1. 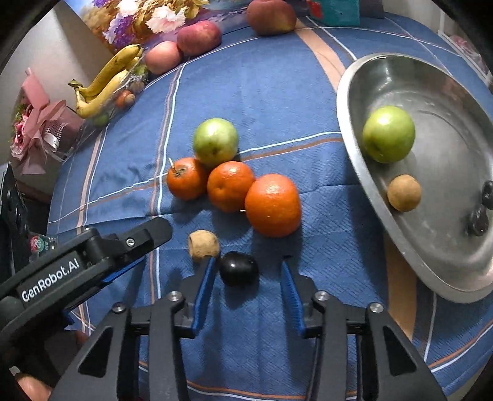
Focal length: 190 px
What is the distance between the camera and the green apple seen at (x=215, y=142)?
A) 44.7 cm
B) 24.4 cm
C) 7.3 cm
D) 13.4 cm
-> D)
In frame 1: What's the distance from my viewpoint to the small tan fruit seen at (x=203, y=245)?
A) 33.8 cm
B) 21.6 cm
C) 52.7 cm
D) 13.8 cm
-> D)
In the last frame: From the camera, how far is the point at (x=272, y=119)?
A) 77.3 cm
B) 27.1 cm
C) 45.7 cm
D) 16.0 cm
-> D)
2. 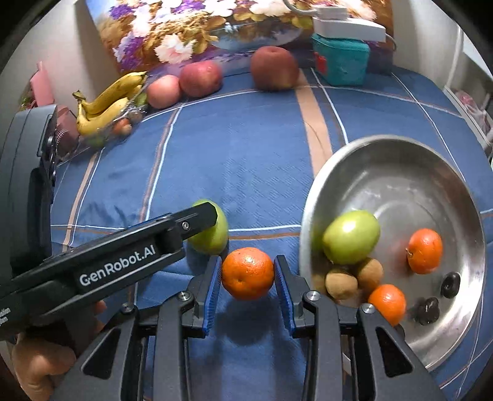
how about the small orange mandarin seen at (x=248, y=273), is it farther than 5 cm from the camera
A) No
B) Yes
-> B)
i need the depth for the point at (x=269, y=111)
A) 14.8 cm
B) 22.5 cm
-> B)
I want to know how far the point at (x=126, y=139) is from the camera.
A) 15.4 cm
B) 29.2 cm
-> B)
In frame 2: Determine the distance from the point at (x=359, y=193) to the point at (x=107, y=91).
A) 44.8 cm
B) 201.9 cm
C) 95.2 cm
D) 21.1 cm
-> A)
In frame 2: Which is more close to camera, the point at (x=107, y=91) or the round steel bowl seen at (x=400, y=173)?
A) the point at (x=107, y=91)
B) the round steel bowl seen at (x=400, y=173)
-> B)
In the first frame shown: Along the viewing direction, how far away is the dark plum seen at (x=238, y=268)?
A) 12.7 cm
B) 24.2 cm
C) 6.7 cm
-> A)
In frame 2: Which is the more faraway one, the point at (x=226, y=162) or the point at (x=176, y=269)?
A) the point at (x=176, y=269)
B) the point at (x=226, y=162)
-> B)
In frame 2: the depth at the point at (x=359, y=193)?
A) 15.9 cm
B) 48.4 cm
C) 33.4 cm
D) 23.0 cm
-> A)
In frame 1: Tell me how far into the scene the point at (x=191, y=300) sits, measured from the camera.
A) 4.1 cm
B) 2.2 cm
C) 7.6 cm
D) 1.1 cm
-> C)
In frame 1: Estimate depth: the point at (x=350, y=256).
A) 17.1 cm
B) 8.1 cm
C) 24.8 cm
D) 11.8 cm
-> D)
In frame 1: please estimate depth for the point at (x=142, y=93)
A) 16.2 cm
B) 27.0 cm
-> B)
